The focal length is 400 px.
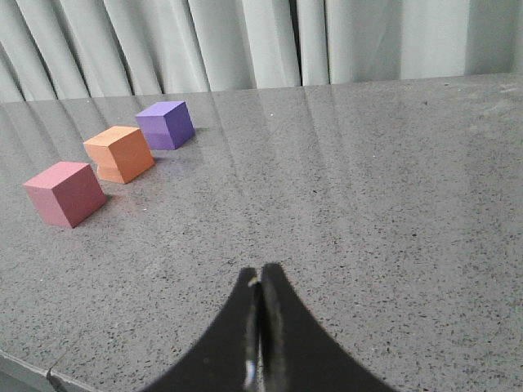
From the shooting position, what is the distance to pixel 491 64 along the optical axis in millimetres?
650

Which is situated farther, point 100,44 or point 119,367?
point 100,44

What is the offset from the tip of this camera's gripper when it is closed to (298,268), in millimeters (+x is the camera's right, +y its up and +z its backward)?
(32, -40, -239)

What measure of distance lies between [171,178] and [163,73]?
470 mm

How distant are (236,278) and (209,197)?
0.504 feet

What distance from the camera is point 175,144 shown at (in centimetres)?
64.6

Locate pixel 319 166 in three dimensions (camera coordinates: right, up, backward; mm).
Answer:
(76, 25, -501)

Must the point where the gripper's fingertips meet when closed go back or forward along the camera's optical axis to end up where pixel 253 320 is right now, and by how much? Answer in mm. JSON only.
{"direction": "back", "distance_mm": 31}

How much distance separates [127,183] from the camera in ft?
1.89

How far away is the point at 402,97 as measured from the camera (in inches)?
24.71

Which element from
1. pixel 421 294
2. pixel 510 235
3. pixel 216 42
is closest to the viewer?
pixel 421 294

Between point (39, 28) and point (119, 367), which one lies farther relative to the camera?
point (39, 28)

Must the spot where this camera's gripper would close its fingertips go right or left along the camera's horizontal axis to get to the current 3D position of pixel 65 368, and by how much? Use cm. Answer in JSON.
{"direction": "left", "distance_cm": 15.4}

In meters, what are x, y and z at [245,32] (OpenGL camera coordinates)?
(-0.027, 0.310, -0.812)

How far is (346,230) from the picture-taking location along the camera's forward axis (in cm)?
38.4

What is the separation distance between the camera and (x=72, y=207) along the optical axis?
0.49m

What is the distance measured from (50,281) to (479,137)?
0.50 m

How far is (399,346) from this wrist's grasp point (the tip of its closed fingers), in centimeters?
19.4

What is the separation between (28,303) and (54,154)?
1.412ft

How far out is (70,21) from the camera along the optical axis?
0.93 metres

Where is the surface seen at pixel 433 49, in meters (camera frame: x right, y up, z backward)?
(0.286, 0.226, -0.668)

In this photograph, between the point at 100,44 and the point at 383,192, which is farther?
the point at 100,44

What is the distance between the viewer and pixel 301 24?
28.23 inches

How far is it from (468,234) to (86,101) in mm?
991

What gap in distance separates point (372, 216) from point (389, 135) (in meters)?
0.18

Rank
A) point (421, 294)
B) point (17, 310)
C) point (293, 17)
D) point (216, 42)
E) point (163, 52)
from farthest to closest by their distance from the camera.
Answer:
point (163, 52), point (216, 42), point (293, 17), point (17, 310), point (421, 294)

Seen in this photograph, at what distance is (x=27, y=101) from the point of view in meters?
1.20
